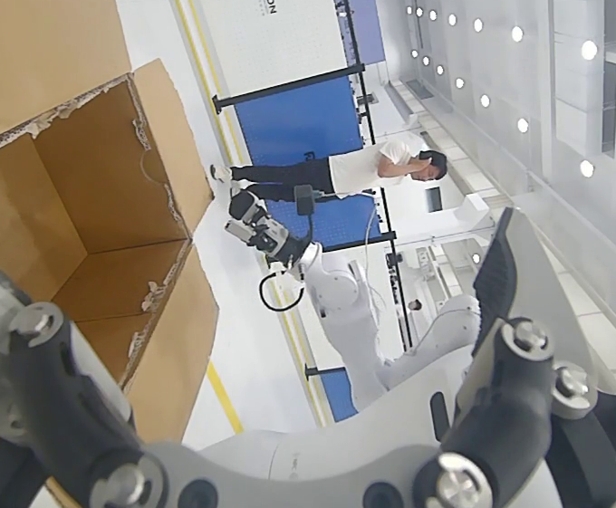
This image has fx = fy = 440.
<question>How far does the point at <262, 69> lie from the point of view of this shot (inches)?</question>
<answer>I'd say 117.4 inches.</answer>
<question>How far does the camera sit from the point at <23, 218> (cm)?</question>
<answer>Roughly 47.8 centimetres.</answer>
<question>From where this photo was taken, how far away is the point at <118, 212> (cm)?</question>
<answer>Depth: 55.8 centimetres.</answer>
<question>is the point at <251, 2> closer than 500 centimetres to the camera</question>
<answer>yes</answer>
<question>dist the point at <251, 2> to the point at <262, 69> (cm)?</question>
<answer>45.5 centimetres or so.</answer>
